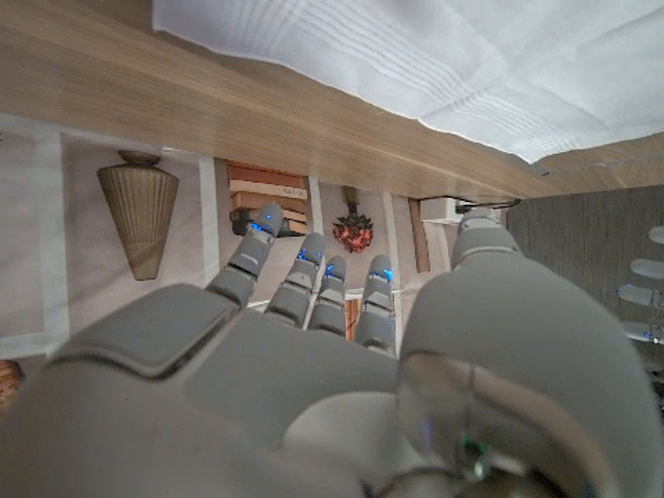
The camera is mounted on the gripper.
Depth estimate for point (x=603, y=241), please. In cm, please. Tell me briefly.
Point (x=603, y=241) is at a depth of 140.4 centimetres.
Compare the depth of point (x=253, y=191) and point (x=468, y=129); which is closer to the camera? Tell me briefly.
Of point (x=253, y=191) and point (x=468, y=129), the one in front from the camera's view is point (x=468, y=129).
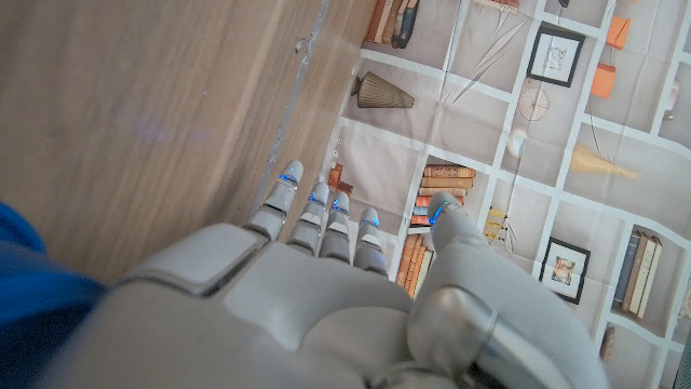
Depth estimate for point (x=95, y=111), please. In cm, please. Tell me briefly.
Point (x=95, y=111) is at a depth of 8.5 centimetres.
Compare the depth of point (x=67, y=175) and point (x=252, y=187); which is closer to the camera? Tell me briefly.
Of point (x=67, y=175) and point (x=252, y=187), the one in front from the camera's view is point (x=67, y=175).
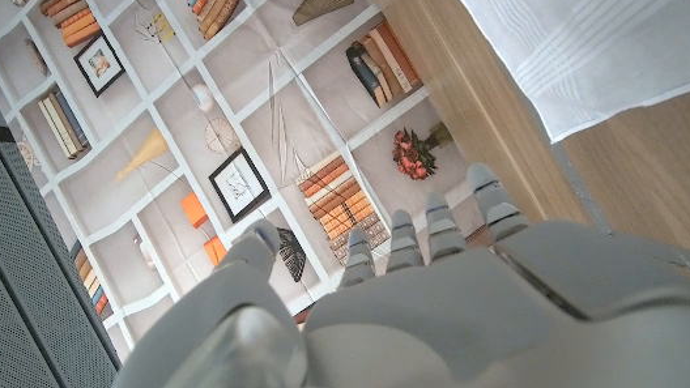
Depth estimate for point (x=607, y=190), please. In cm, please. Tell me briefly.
Point (x=607, y=190) is at a depth of 25.1 centimetres.
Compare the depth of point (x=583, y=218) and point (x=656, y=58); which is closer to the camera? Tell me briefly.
Of point (x=583, y=218) and point (x=656, y=58), the one in front from the camera's view is point (x=656, y=58).
